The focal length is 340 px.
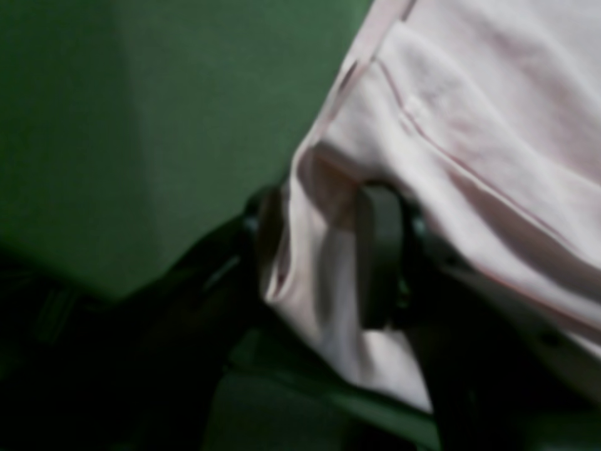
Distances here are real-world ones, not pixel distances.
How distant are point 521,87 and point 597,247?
0.068 meters

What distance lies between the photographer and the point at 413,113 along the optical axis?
0.405ft

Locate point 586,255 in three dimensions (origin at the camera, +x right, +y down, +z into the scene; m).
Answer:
(0.105, 0.011, 0.117)

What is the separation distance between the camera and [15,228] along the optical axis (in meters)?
0.133

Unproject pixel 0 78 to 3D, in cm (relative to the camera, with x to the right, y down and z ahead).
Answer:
(-11.6, -5.7, 13.8)

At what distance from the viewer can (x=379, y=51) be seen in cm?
12.6

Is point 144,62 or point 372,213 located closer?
point 372,213

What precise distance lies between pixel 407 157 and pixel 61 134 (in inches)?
5.15

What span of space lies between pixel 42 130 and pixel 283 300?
0.113 metres

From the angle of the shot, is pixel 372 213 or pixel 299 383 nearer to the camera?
pixel 372 213

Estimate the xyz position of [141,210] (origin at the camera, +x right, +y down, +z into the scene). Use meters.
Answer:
(-0.060, -0.006, 0.133)

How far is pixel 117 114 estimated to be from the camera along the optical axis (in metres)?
0.136

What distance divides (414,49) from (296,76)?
0.046 m

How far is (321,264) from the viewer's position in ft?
0.389

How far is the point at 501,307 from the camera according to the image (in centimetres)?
6.1

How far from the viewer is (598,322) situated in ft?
0.390

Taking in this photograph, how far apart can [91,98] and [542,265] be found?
0.599ft

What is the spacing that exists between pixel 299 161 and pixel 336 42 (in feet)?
0.180

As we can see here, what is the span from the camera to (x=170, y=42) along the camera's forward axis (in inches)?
5.45

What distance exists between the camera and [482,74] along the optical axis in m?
0.127

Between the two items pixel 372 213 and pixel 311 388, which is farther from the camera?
pixel 311 388
